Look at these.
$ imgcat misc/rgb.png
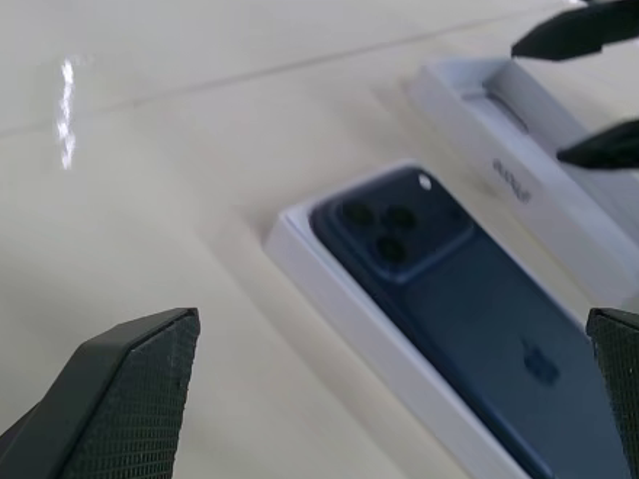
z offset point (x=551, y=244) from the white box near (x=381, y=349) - 4 inches
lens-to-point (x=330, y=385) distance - 8 inches
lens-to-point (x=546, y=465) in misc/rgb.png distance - 7 inches
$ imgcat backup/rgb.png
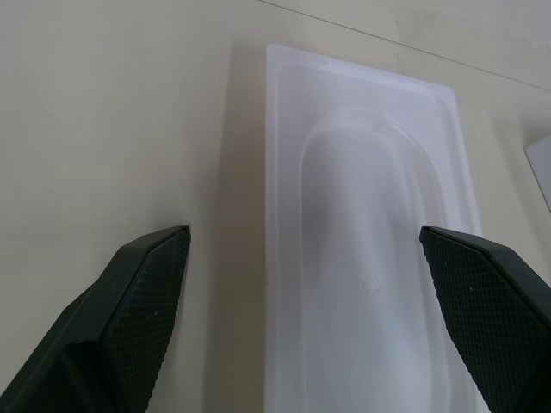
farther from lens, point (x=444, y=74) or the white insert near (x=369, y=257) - point (x=444, y=74)
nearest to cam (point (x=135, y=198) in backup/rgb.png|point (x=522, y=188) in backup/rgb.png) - point (x=135, y=198) in backup/rgb.png
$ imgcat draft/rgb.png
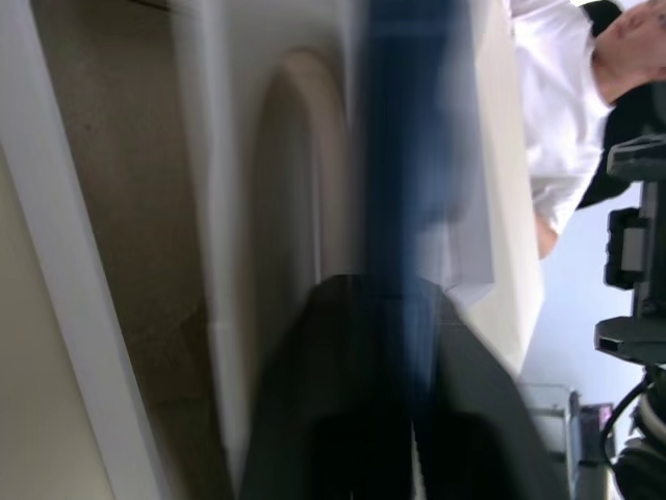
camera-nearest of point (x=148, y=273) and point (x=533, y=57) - point (x=148, y=273)
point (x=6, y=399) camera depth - 3 inches
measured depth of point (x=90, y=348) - 3 inches
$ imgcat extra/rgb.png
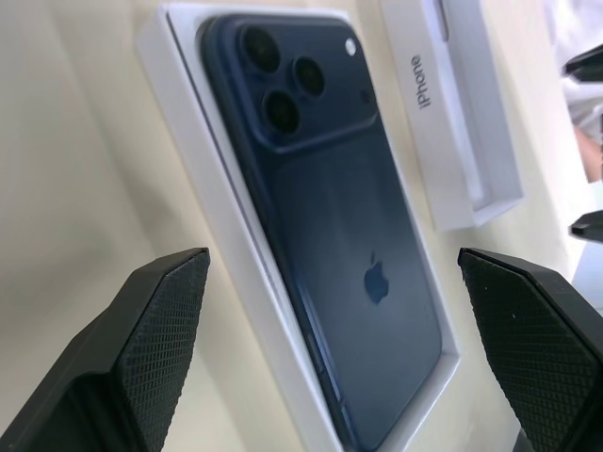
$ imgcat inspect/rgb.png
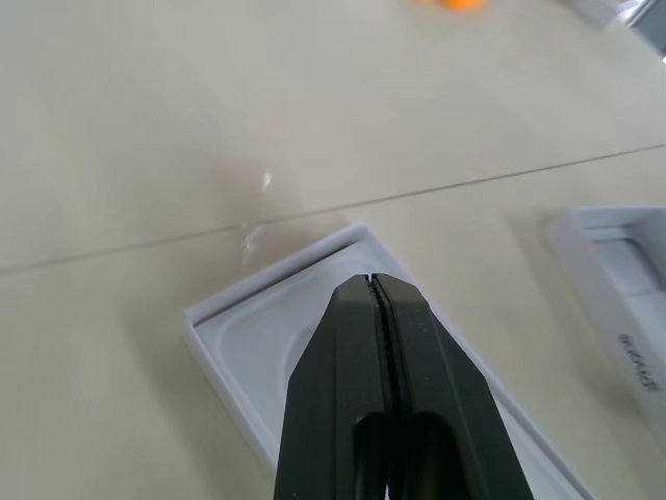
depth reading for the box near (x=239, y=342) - 6 inches
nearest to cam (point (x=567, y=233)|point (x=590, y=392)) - point (x=590, y=392)
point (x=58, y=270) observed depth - 6 inches
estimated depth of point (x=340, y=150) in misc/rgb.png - 12 inches
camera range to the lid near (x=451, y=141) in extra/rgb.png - 9 inches
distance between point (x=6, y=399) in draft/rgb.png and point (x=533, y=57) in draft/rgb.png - 43 inches
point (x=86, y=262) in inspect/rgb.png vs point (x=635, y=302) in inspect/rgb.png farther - point (x=635, y=302) in inspect/rgb.png
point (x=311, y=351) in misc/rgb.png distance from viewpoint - 8 inches
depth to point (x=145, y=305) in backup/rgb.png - 3 inches
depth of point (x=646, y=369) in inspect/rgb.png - 8 inches
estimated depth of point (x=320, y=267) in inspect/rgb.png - 7 inches
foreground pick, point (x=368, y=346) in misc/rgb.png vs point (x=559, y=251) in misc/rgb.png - point (x=368, y=346) in misc/rgb.png
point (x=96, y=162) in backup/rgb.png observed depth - 4 inches
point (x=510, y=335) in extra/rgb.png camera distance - 3 inches
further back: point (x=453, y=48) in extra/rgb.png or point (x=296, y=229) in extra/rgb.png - point (x=453, y=48) in extra/rgb.png
